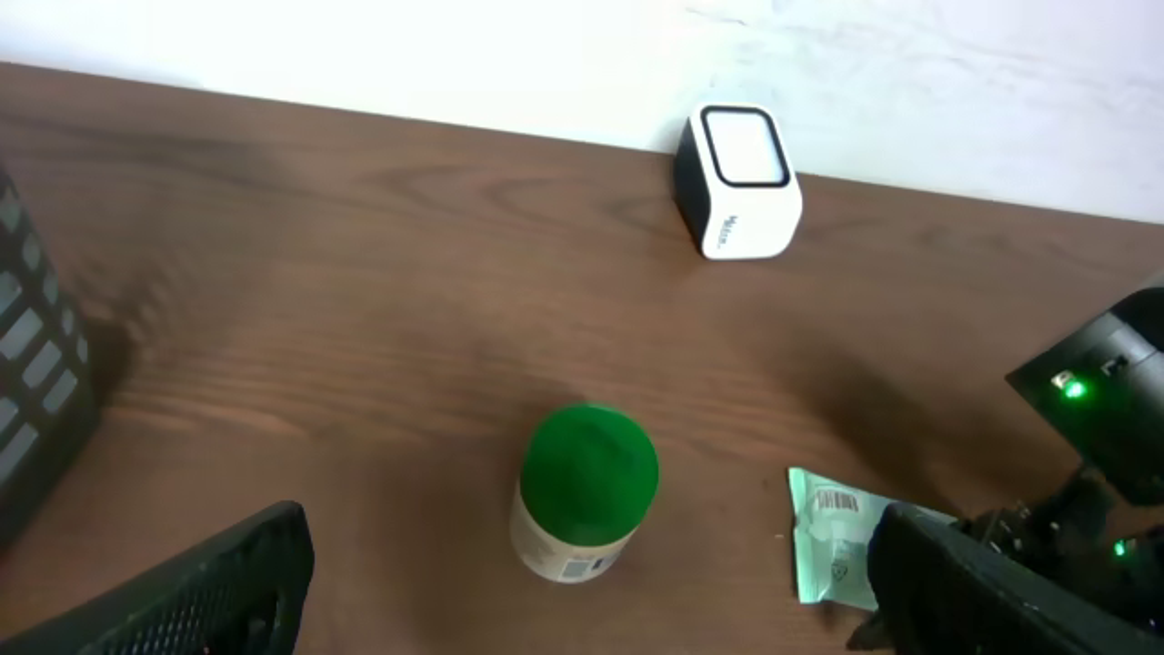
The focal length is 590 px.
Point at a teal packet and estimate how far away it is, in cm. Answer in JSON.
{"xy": [832, 535], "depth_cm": 34.3}
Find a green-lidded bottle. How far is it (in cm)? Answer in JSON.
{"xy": [586, 483], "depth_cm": 27.4}
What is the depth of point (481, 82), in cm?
54.6
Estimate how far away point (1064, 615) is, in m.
0.061
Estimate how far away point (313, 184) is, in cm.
48.3
